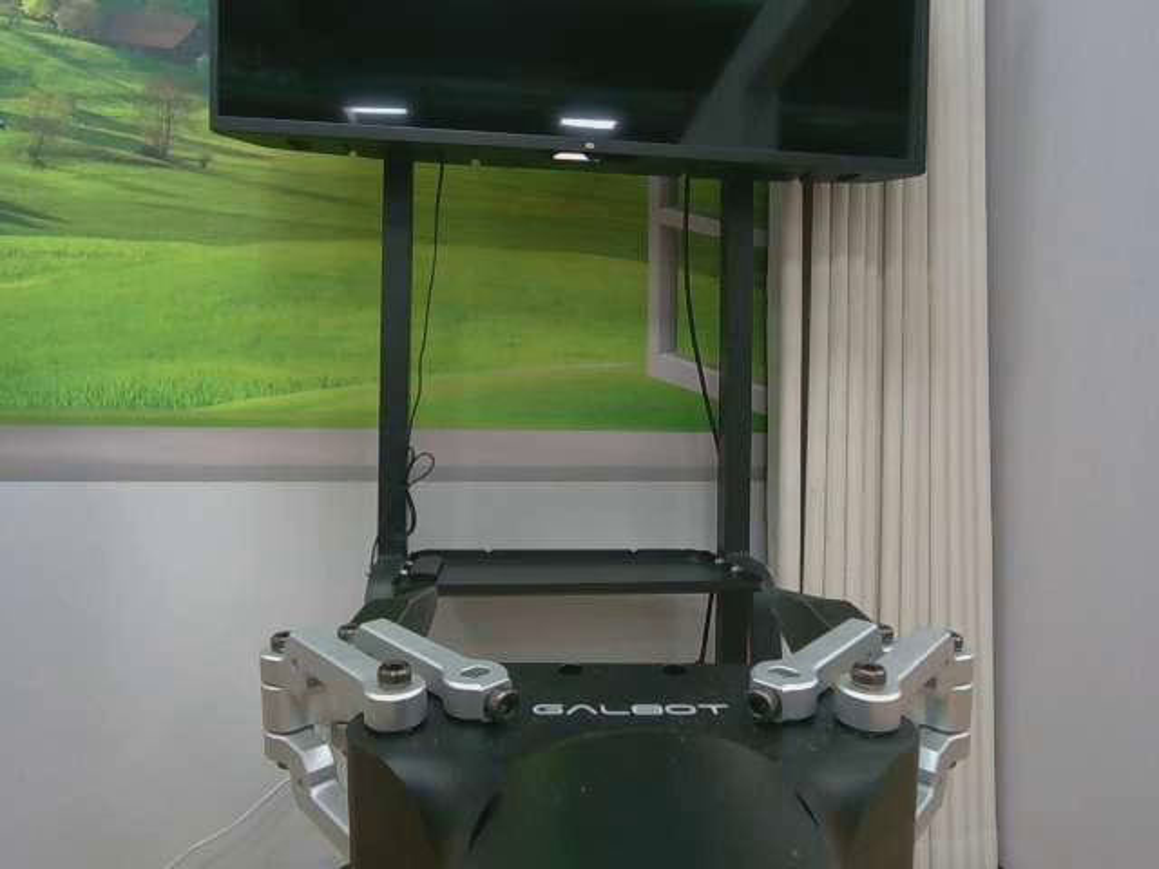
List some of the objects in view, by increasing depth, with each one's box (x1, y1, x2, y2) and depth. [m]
- black television: [212, 0, 929, 181], 0.969 m
- black metal TV stand: [368, 152, 762, 663], 0.976 m
- beige curtain: [770, 0, 996, 869], 1.113 m

